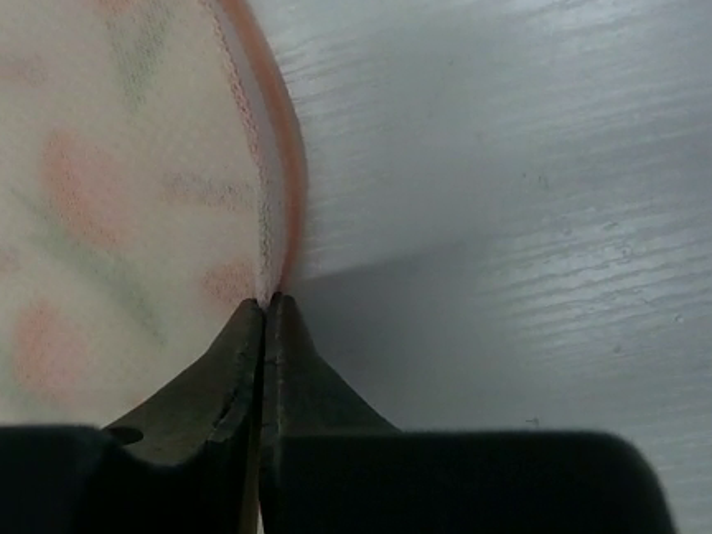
- How far is the surface at [693, 312] from me, looking through this camera? Measure in inches. A rough figure will do. Number only.
= 5
- Looking at this photo, would you say the surface at [45, 348] is nearer to the camera than the surface at [137, 17]? (Y/N)
= N
- The surface at [28, 252] and the surface at [693, 312]: distance? Measure in inches. A rough figure will do. Number only.
= 6
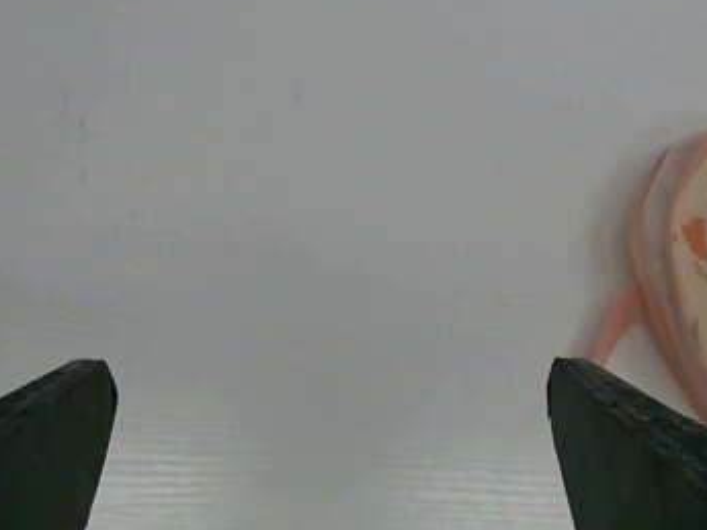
- How far is the surface at [539, 445] from me, looking through this camera? Measure in inches. A rough figure will do. Number only.
= 15
- The surface at [615, 303] and the surface at [539, 445]: distance? Measure in inches. A rough figure will do. Number only.
= 3
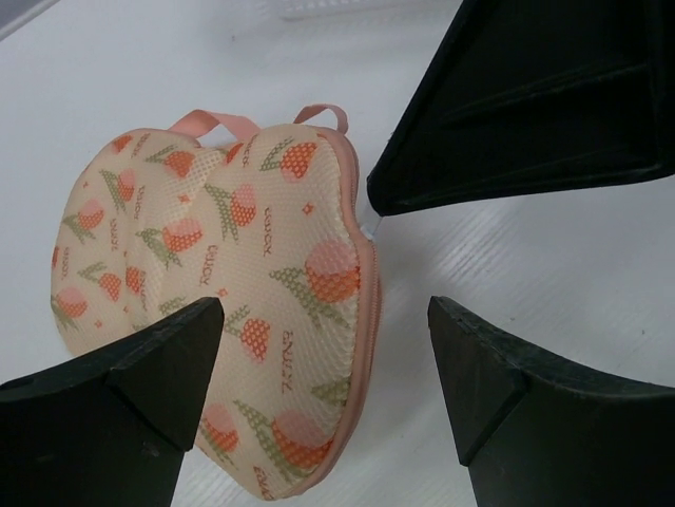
- How far is the surface at [338, 31] from me, looking through this camera? Measure in inches. A rough figure will do. Number only.
= 15
- The surface at [231, 149] and the surface at [463, 219]: distance? Measure in inches. A rough figure will do. Number only.
= 7
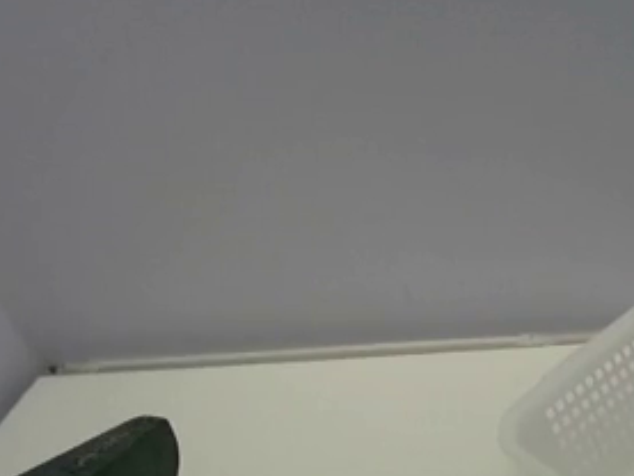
- How far is the surface at [37, 143] from me, looking through this camera? Measure in inches. A rough figure will do. Number only.
= 37
- The surface at [37, 143] and the surface at [314, 168]: distance? Measure in inches. A rough figure will do. Number only.
= 11
